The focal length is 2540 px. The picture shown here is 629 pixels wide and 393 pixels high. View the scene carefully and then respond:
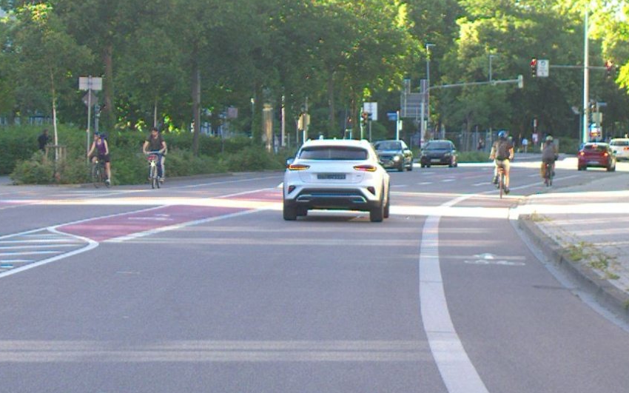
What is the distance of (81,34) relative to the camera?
7896cm

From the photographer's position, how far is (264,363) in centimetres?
1718

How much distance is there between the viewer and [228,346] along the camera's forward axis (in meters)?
18.5

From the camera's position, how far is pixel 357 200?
45052 mm

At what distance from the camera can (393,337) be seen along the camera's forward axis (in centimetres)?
2020

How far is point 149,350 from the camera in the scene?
58.7ft

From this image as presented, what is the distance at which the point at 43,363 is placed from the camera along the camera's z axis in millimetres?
16527

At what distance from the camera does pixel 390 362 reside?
706 inches

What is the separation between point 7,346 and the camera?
17.7 metres
